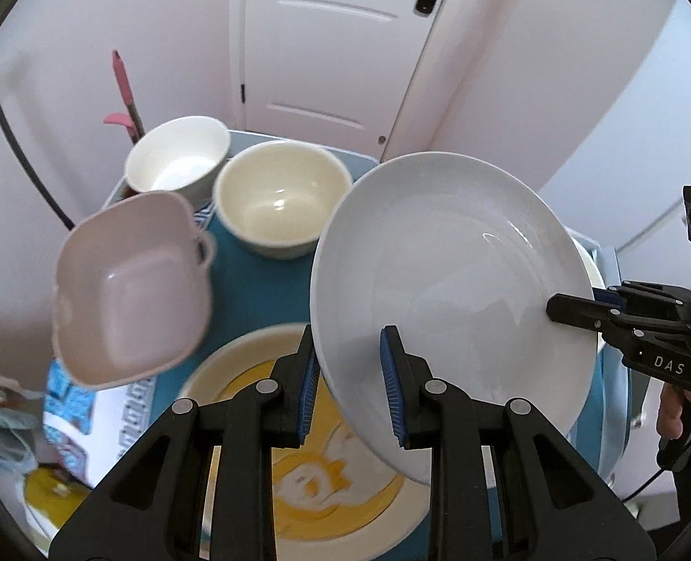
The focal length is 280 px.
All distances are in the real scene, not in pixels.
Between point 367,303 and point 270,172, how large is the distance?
0.189 metres

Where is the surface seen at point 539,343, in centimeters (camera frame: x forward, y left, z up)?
(14.2, -11.9, -4.1)

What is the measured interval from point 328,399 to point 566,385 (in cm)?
17.8

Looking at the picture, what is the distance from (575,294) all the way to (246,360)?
0.251 metres

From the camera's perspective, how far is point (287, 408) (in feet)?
0.238

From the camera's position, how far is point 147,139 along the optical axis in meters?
0.223

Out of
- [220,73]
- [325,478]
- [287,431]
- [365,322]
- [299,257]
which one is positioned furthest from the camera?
[220,73]

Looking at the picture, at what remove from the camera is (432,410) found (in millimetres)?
70

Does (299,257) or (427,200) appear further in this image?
(299,257)

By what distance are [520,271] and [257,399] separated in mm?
169

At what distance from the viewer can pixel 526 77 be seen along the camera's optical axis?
0.379m

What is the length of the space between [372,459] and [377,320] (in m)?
0.148

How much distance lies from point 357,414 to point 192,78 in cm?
109.2

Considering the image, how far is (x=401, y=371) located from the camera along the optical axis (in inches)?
3.38

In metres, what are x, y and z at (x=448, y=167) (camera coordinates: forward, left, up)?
(0.151, -0.061, 0.067)

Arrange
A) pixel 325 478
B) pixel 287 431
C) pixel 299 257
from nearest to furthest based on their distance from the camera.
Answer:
pixel 287 431, pixel 325 478, pixel 299 257

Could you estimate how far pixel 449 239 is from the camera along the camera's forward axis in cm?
15.7

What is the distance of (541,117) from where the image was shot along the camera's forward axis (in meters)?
0.342

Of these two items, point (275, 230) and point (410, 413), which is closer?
point (410, 413)

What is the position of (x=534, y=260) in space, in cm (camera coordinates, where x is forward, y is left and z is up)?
(16.0, -12.7, 1.2)

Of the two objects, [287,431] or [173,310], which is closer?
[287,431]

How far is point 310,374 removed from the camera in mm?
89

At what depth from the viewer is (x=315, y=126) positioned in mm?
1081
